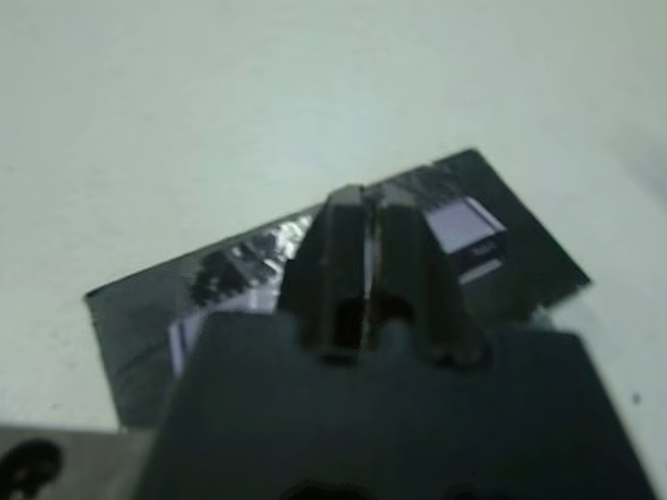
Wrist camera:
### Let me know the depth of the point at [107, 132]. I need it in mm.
171 mm

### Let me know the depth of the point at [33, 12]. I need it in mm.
207 mm

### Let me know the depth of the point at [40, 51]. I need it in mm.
194 mm

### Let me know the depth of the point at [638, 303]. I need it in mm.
138 mm

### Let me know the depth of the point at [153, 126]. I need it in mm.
173 mm

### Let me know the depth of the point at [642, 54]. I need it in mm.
206 mm

